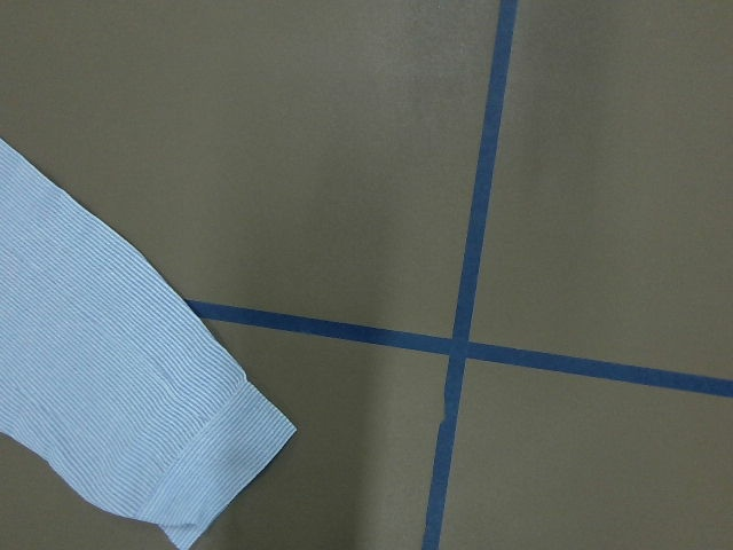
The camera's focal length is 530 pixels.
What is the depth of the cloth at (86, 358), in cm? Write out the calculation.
Real span: about 14.4 cm
Edges: (19, 442), (157, 273)
Apparent span = sqrt((157 - 19)^2 + (442 - 273)^2) = 218 px
Depth = focal length * real span / apparent span = 530 * 14.4 / 218 = 35.0 cm
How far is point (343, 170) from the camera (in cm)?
32.6
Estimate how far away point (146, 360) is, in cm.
33.4
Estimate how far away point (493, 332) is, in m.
0.317
